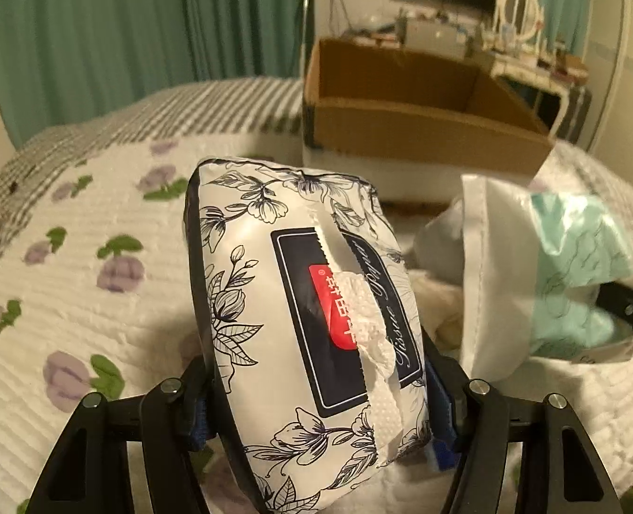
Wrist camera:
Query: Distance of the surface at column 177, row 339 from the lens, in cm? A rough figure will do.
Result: roughly 18 centimeters
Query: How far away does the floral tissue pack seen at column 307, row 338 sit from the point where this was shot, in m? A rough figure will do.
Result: roughly 0.07 meters
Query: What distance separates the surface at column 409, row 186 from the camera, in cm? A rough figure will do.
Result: roughly 23 centimeters
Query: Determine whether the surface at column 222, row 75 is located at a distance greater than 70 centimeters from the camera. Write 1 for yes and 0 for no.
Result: 1
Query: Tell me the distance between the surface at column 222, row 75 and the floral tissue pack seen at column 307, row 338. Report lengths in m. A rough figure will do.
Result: roughly 2.27 meters
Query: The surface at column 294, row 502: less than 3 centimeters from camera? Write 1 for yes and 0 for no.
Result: 0
